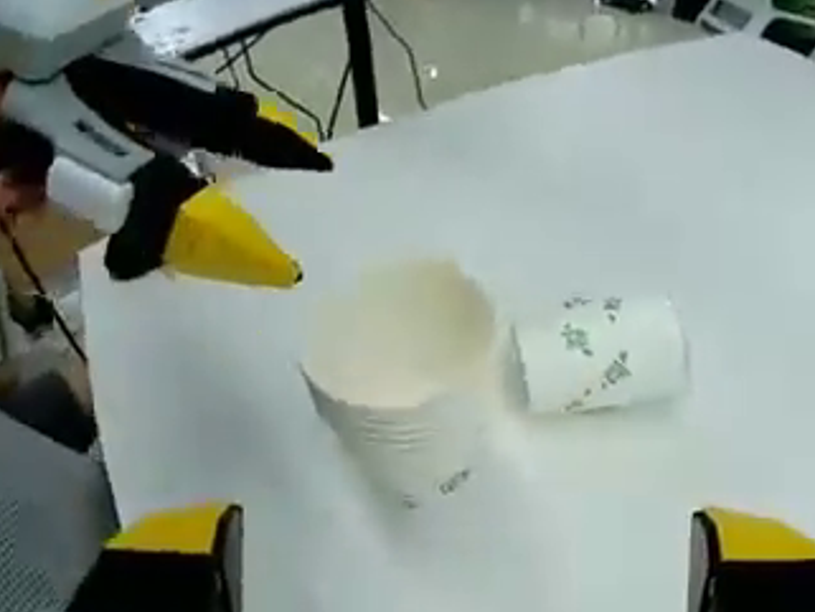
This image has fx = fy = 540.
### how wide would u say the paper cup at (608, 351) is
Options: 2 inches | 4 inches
2 inches

